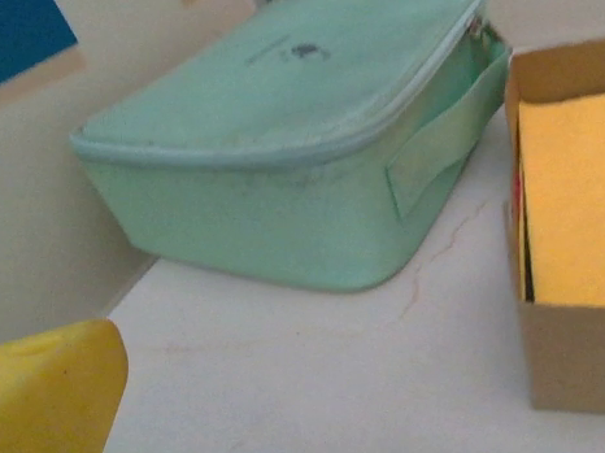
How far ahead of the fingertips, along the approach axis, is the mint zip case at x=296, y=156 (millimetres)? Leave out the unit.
137

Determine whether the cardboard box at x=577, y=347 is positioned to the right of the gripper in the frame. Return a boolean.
True

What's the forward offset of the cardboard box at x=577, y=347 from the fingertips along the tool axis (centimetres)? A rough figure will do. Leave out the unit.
5

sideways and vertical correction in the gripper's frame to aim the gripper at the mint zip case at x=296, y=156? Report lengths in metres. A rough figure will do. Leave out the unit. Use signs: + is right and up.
-0.03, -0.03

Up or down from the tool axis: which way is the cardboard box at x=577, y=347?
down

